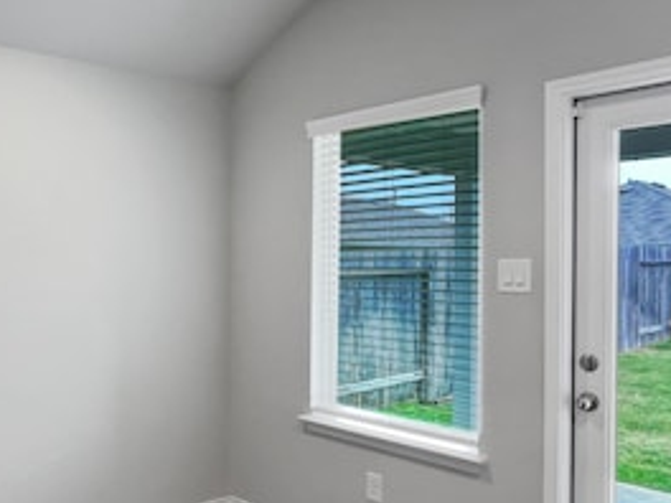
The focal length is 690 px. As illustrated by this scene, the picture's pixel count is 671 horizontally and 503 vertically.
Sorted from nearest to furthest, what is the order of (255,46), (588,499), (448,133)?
1. (588,499)
2. (448,133)
3. (255,46)

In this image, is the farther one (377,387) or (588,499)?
(377,387)

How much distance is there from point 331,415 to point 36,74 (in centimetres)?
216

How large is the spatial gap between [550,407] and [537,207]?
0.74 meters

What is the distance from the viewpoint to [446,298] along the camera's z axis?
10.4ft

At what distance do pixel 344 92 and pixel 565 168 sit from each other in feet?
3.72

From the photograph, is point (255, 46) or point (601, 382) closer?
point (601, 382)

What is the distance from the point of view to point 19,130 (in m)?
3.00

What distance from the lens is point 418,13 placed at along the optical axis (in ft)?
10.2

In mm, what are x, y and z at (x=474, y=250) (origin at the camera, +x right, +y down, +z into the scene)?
(541, 8, 3054)

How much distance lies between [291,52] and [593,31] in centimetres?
150

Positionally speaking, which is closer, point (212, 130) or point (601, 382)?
point (601, 382)

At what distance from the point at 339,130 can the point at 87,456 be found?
201 cm

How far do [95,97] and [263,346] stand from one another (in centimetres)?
156

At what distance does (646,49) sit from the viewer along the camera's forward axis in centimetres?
255

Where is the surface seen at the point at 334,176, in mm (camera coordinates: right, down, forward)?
(-42, -368, 3605)

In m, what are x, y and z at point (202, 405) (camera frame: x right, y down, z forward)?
(-0.77, 0.87, 3.75)

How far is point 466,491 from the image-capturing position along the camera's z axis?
2.89 metres

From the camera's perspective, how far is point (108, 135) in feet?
11.0

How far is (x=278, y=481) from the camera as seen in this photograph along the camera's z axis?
11.9ft

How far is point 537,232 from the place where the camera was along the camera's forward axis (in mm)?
2761

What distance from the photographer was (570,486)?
2.66m

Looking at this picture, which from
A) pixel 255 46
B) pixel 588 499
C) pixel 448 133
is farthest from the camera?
pixel 255 46
